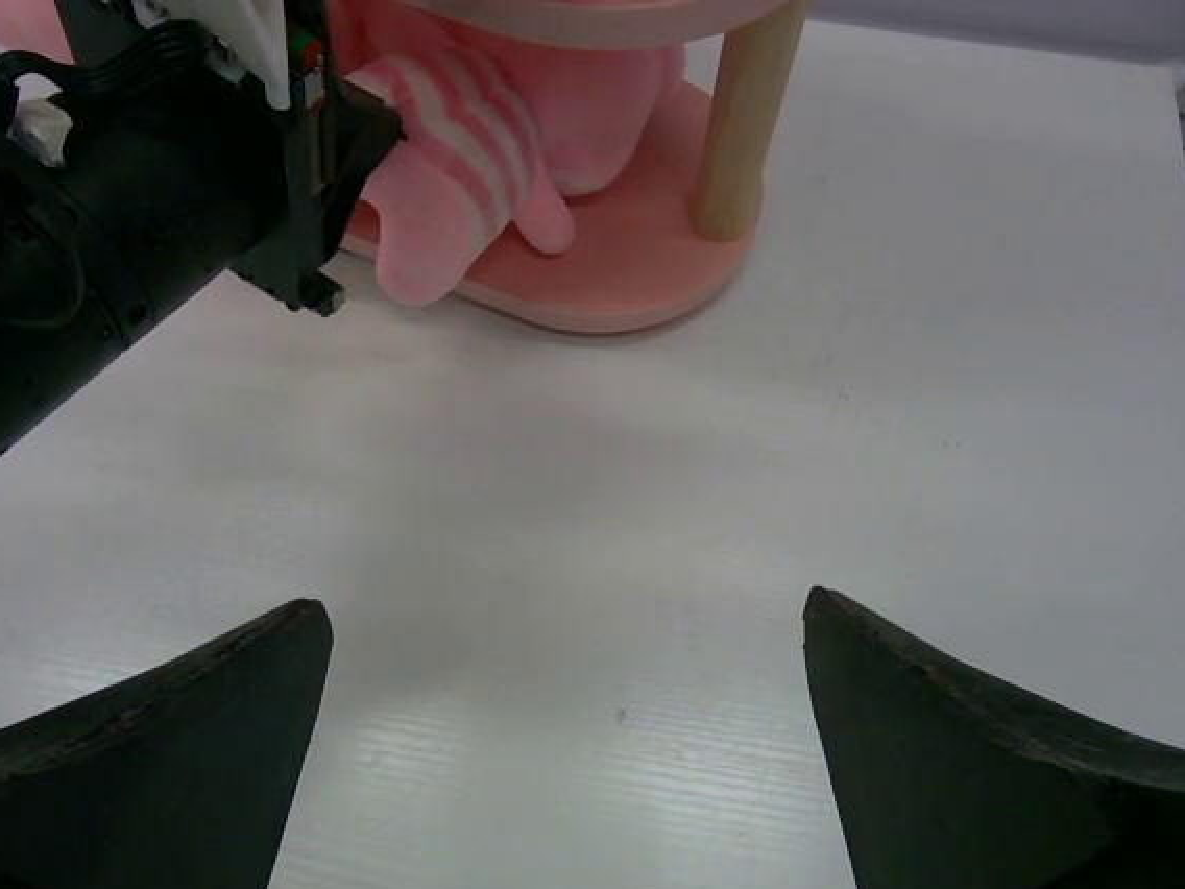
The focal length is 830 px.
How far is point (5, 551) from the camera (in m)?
0.379
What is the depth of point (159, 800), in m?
0.091
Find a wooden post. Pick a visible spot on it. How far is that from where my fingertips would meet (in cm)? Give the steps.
Where the fingertips would meet: at (563, 613), depth ≈ 14.9 cm
Wooden post: at (758, 51), depth ≈ 32.5 cm
Ahead = object depth - fingertip depth = 32.5 - 14.9 = 17.6 cm
Right of the fingertips ≈ 7.1 cm
Down from the fingertips ≈ -20.1 cm
Distance = √(ahead² + right² + down²) = √(17.6² + 7.1² + (-20.1)²) = 27.6 cm
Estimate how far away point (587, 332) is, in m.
0.434
